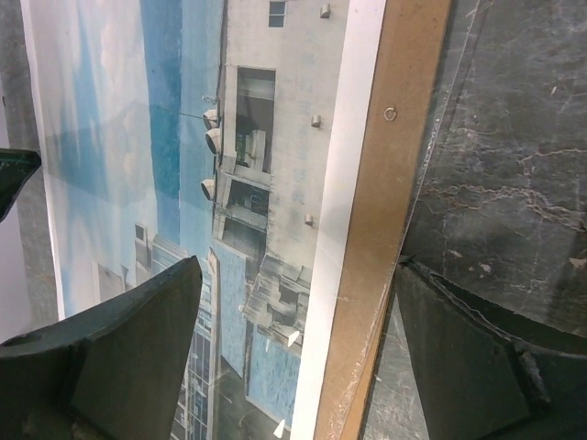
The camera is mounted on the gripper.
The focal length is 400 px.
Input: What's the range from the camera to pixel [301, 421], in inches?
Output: Maybe 8.0 inches.
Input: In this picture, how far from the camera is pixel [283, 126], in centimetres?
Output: I'd say 16.9 centimetres.
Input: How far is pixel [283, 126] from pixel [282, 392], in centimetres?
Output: 13.6 centimetres or so.
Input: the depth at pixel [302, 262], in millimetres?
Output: The camera is 180 millimetres from pixel [302, 262].
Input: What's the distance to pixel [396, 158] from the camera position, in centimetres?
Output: 14.2 centimetres or so.
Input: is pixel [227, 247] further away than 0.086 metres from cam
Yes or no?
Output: yes
